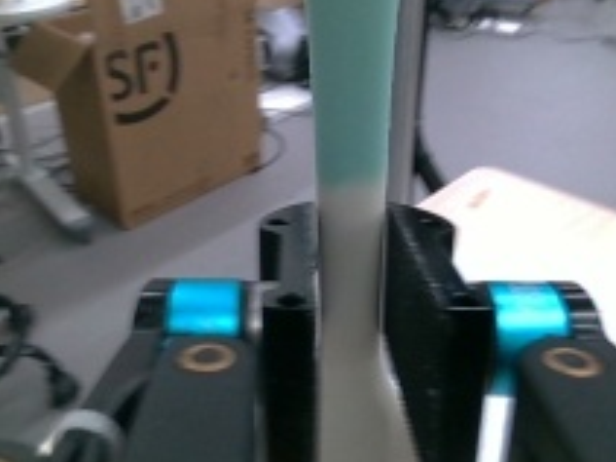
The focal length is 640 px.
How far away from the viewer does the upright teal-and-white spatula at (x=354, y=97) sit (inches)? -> 3.5 in from the camera.
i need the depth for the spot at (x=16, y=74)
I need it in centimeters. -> Its depth is about 181.6 cm.
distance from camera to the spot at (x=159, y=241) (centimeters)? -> Its depth is about 176.0 cm.
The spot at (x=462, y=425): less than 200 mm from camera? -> Yes.
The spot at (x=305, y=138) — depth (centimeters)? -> 229.4 cm or so.
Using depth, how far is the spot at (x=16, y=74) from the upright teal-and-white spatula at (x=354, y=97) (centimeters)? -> Around 197.6 cm.
